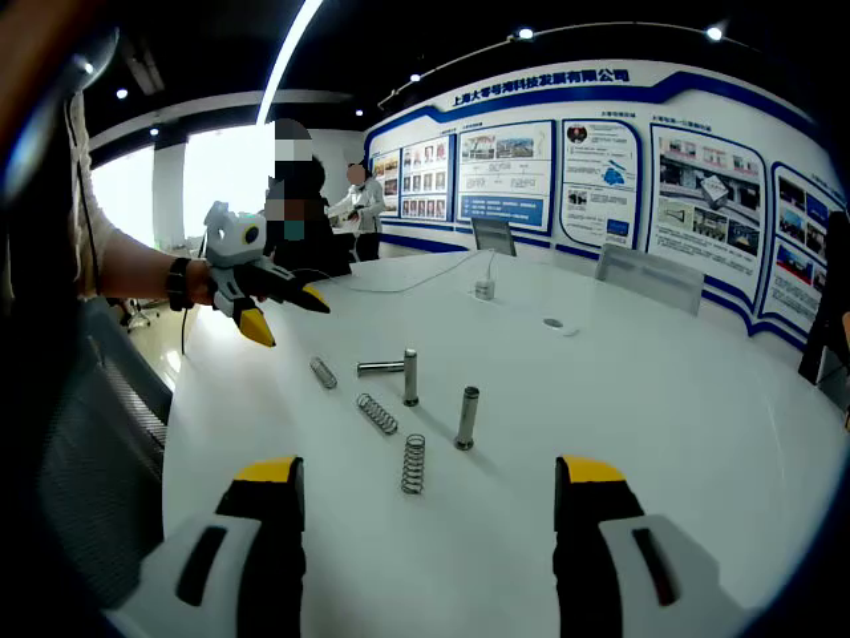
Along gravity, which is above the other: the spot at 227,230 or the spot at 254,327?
the spot at 227,230
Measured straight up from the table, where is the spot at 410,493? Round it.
0 cm
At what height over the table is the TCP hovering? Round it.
7 cm
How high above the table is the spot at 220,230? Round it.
17 cm
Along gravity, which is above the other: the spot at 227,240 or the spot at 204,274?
the spot at 227,240
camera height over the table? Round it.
18 cm
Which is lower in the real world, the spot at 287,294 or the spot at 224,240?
the spot at 287,294
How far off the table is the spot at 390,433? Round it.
0 cm
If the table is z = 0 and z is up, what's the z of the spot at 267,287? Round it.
10 cm
